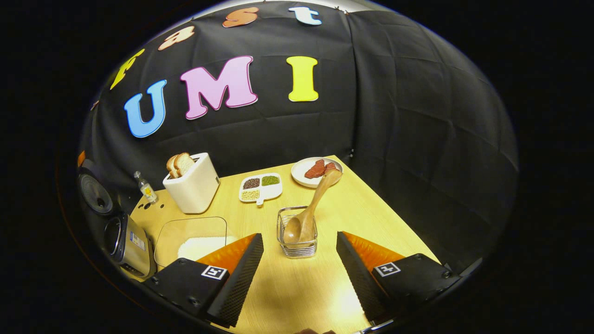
Of the point at (327,217) and the point at (272,132), the camera is closer to the point at (327,217).
Of the point at (198,102) and the point at (396,222), the camera is closer to the point at (396,222).
Of the point at (381,254) and the point at (346,158), the camera is closer to the point at (381,254).
In the real scene, the point at (272,132) and the point at (327,217) are separated by 545 mm, point to point.
